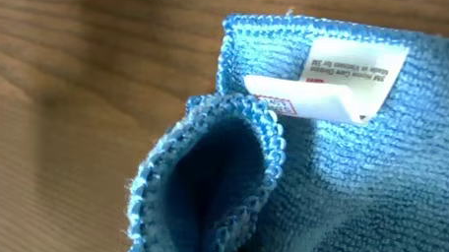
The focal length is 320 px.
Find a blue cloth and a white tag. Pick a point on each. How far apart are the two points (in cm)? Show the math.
Blue cloth: pixel (382, 229), depth ≈ 11.2 cm
White tag: pixel (339, 94), depth ≈ 10.3 cm
Gap in the image plane ≈ 5.0 cm
Depth gap = 11.2 - 10.3 = 0.9 cm
Straight-line distance = √(gap in the image plane² + depth gap²) = √(5.0² + 0.9²) = 5.1 cm
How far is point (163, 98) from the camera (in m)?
0.17
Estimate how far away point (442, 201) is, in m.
0.11
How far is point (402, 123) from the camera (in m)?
0.11
